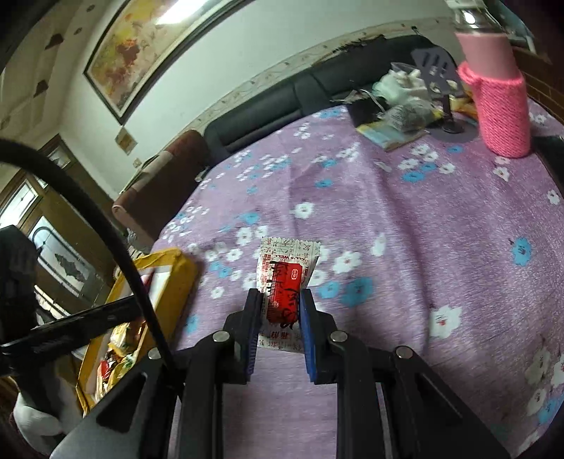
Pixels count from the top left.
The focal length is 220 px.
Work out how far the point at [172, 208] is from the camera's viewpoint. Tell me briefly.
Approximately 1.35 m.
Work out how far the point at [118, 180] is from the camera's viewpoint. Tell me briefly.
Approximately 2.29 m.
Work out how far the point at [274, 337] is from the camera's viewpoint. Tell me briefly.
Approximately 0.11 m.
